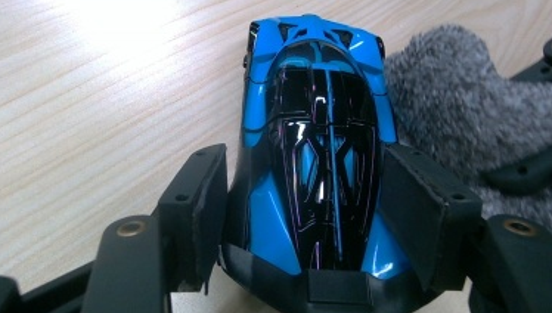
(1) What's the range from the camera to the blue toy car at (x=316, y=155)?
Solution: Roughly 9.3 cm.
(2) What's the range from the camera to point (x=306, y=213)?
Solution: Roughly 8.6 cm.
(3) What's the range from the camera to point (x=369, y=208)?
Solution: Roughly 9.0 cm.
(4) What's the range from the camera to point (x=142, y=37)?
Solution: Roughly 17.9 cm.
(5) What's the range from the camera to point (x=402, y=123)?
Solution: Roughly 12.9 cm.
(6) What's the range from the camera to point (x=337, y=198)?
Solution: Roughly 8.8 cm.
